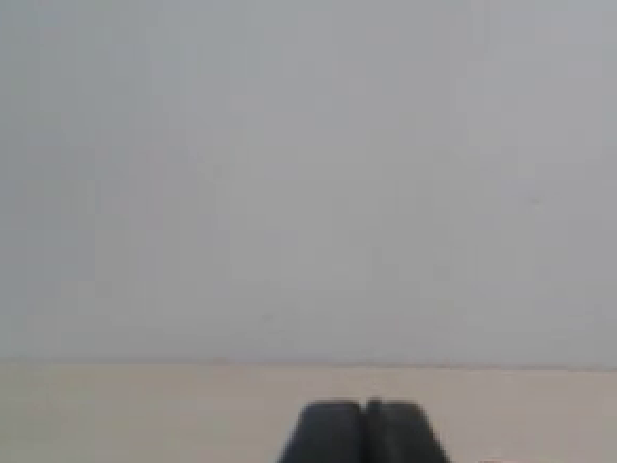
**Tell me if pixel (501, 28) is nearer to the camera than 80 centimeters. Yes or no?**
yes

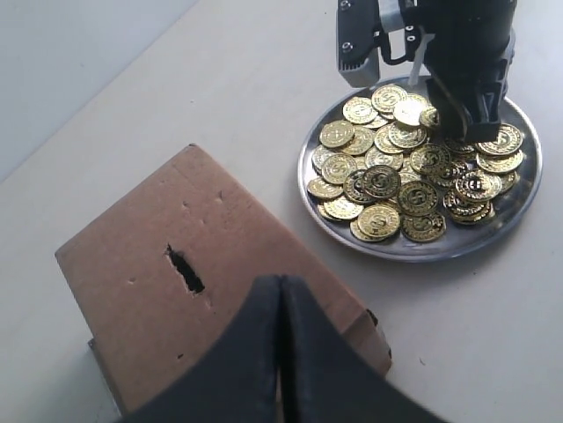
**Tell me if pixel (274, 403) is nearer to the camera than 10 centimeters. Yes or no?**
yes

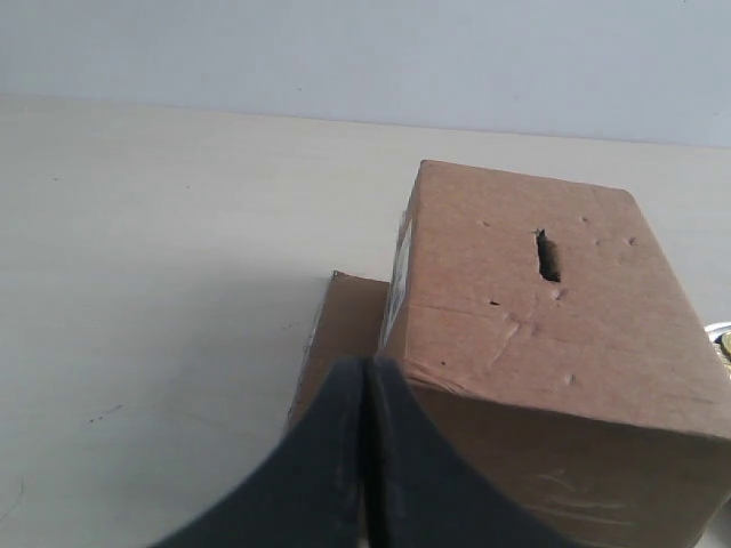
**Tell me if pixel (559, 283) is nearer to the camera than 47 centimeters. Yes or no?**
yes

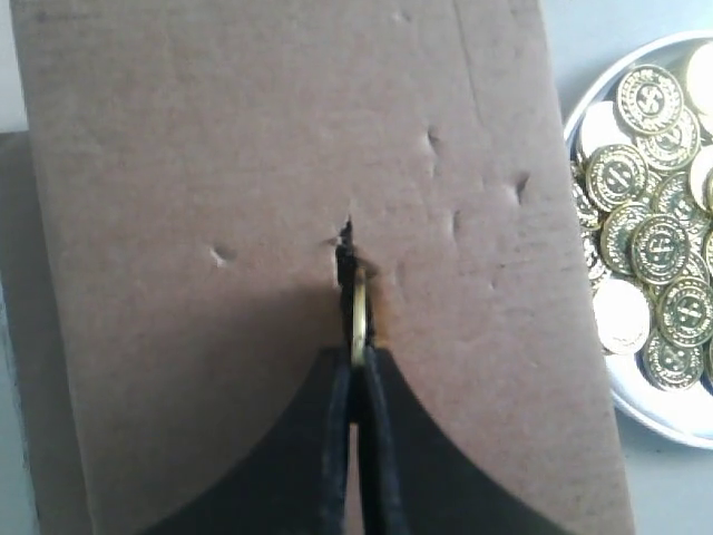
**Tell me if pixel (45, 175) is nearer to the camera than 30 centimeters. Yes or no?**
yes

